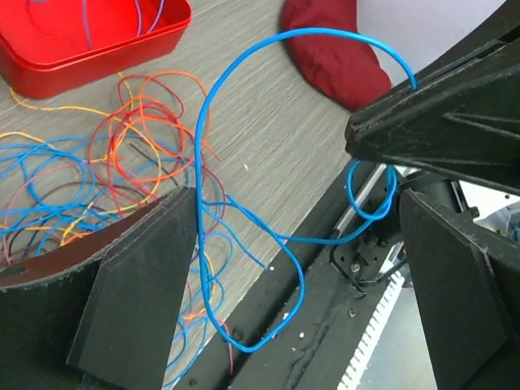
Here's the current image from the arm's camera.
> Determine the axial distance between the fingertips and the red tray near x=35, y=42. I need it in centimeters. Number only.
24.6
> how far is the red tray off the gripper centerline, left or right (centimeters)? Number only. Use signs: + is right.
-25.9
